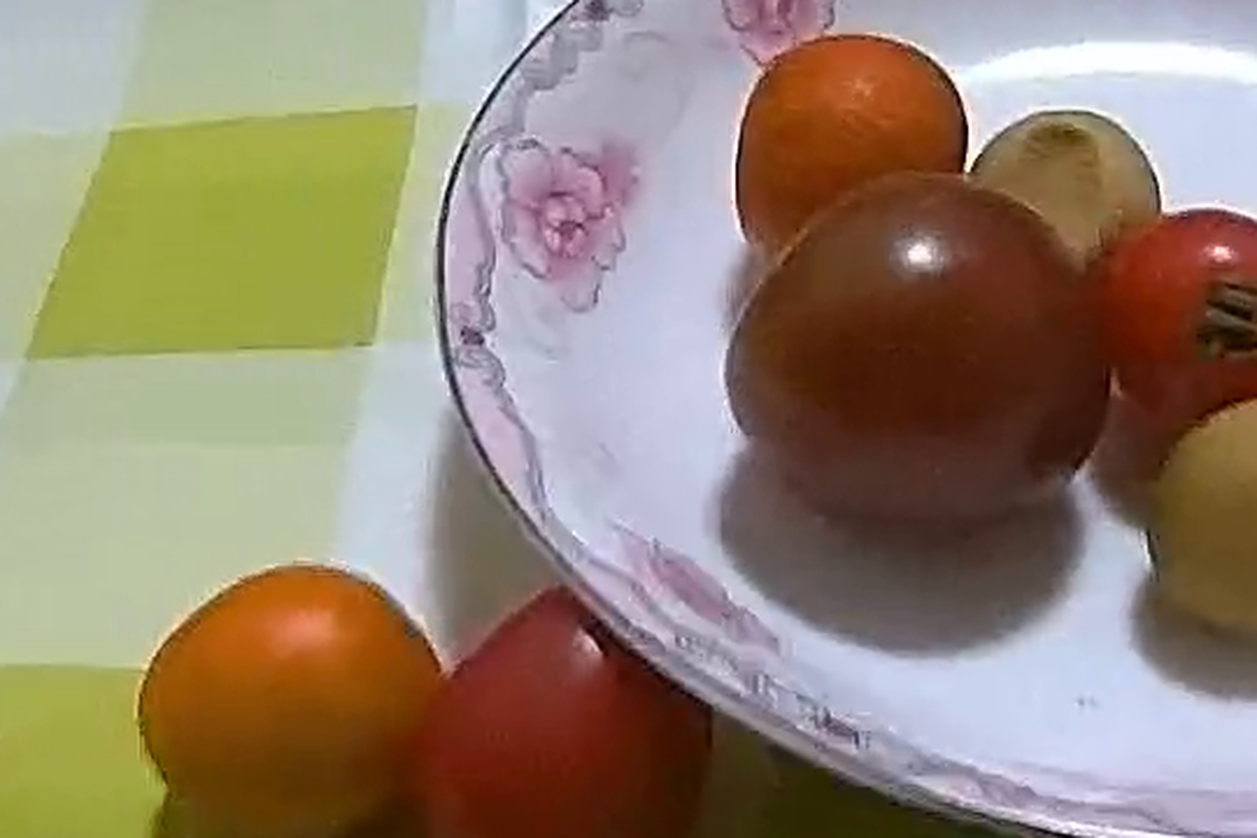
From the middle of the image, which direction, left or right, should a sideways sweep go so that it reaches the border having never met the large dark red tomato at column 920, row 348?

left

Does nudging the orange fruit at column 292, row 708 on its right side, as the camera sees it, move it closer or farther, relative to the large dark red tomato at column 920, row 348?

farther

If the arm reached for the image centre instead of the orange fruit at column 292, row 708, which way would it need to shift to reach the orange fruit at column 292, row 708, left or right?

left

If the photo were read like a map with north at the top, which of the large dark red tomato at column 920, row 348 or the orange fruit at column 292, row 708 would be further south?

the orange fruit

